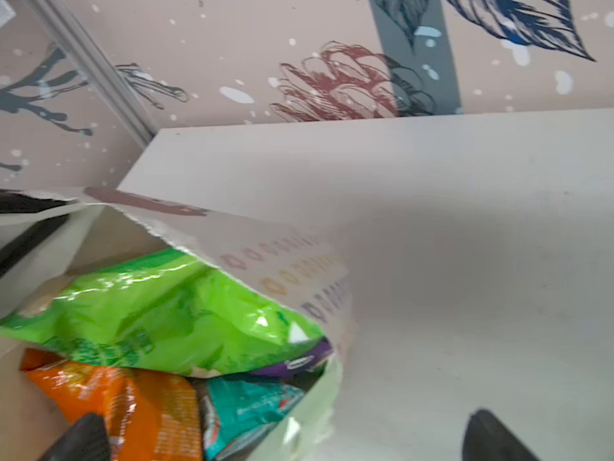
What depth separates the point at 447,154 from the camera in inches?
21.06

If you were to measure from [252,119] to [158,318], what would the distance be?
1.752ft

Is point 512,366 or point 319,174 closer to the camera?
point 512,366

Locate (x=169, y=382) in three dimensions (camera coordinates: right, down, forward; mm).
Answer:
(-101, 102, 324)

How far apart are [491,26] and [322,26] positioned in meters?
0.208

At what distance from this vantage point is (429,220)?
0.493 m

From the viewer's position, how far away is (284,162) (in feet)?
2.134

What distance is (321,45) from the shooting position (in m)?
0.591

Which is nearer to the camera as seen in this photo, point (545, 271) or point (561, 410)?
point (561, 410)

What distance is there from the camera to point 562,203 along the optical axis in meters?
0.443

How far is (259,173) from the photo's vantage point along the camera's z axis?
0.660m

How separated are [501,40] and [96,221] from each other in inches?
18.22

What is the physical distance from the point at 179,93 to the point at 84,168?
9.11 inches

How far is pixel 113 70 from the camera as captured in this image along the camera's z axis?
80.3 centimetres

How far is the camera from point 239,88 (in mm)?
718

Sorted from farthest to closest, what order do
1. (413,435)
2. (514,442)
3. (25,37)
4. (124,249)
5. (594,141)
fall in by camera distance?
(25,37), (594,141), (413,435), (124,249), (514,442)

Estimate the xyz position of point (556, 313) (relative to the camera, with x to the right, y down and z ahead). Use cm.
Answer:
(21.0, 6.3, 39.0)

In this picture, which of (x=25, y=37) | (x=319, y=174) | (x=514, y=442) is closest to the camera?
(x=514, y=442)

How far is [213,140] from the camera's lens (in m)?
0.765

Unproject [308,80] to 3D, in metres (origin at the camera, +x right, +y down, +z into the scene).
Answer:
(0.002, -0.214, 0.648)

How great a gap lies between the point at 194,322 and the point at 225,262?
10.1 centimetres

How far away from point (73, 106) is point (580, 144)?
0.802m
